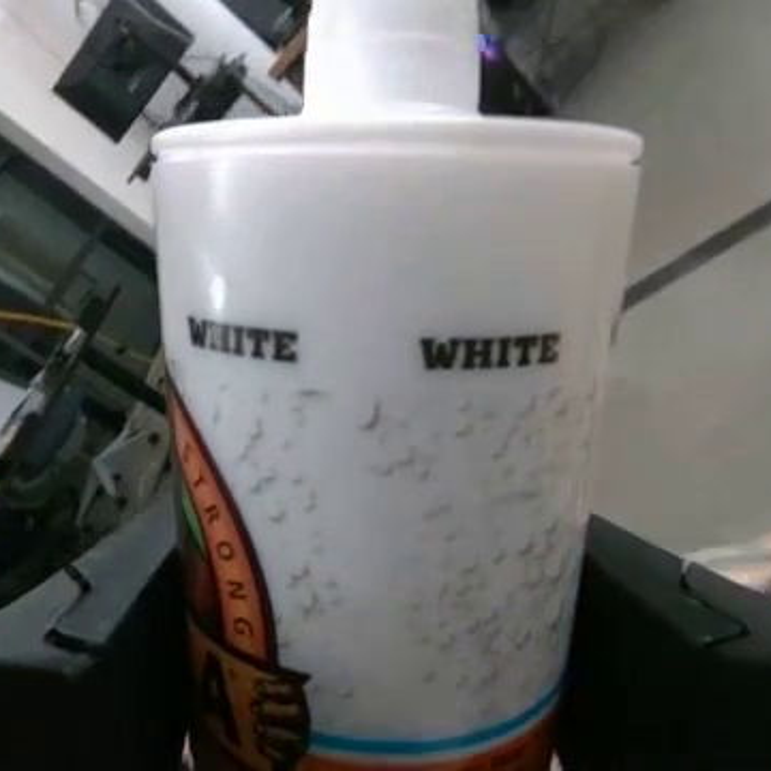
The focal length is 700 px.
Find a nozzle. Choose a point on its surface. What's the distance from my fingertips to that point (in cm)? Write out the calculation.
Where the fingertips would meet: at (364, 503), depth ≈ 10.9 cm
Nozzle: at (392, 43), depth ≈ 6.6 cm
Forward = object depth - fingertip depth = 6.6 - 10.9 = -4.3 cm
Right of the fingertips ≈ -0.1 cm
Down from the fingertips ≈ -5.1 cm
Straight-line distance = sqrt(forward^2 + right^2 + down^2) = sqrt((-4.3)^2 + (-0.1)^2 + (-5.1)^2) = 6.7 cm
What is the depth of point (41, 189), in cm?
390.4
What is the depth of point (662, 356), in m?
1.419
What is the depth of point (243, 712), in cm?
7.0
